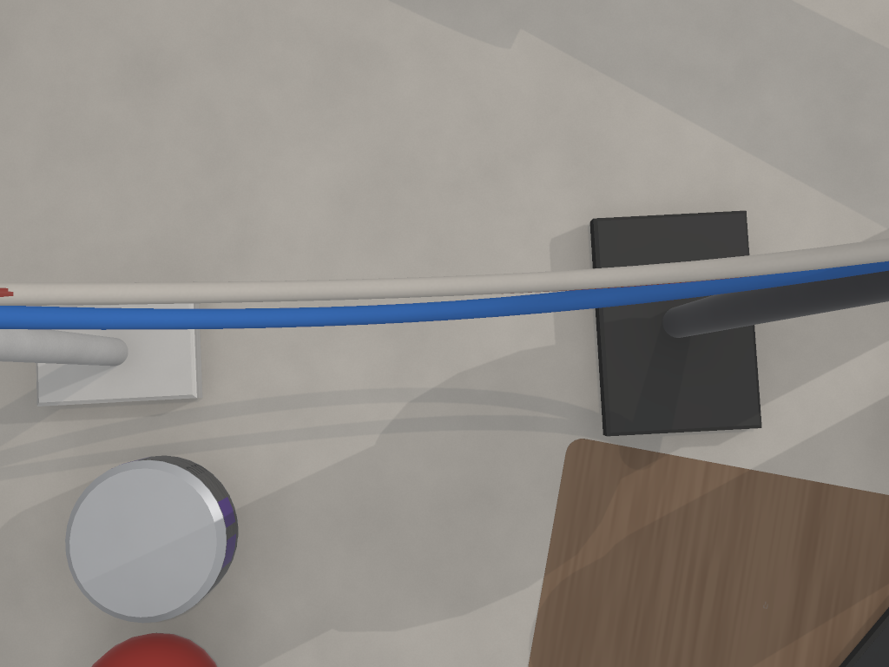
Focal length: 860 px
Query: Estimate the camera's range to the can at pixel x=151, y=538.
Result: Close to 44.8 cm.
Query: In this picture, how far from the camera is the spot at pixel x=739, y=367?
Result: Its depth is about 47.3 cm.
Query: I need to know if the spot at pixel x=72, y=90 is closer than 30 cm to the camera. Write 1 for yes and 0 for no.
Result: 0
Query: how far is it the can at pixel x=151, y=538 to the spot at pixel x=739, y=367
Result: Estimated: 32.9 cm.
Query: Camera distance of the spot at pixel x=593, y=563?
Result: The camera is 48.2 cm from the spot at pixel x=593, y=563.
Query: How far away from the viewer does the spot at pixel x=582, y=646 sit?
Result: That's 48.0 cm.
